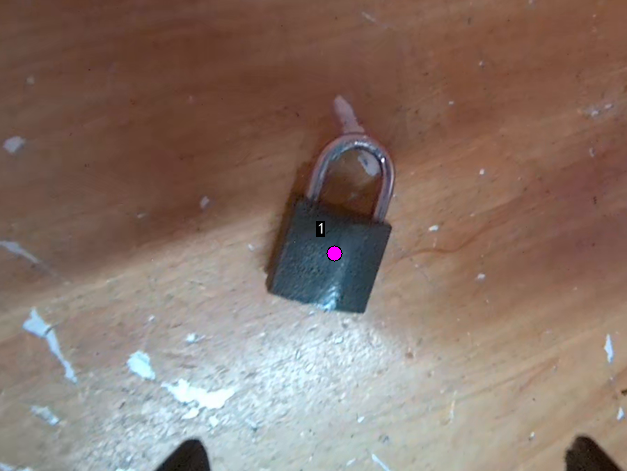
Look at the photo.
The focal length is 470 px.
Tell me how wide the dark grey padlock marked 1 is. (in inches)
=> 1.2 inches.
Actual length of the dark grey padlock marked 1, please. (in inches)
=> 2.0 inches.
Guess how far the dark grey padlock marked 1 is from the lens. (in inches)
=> 5.5 inches.
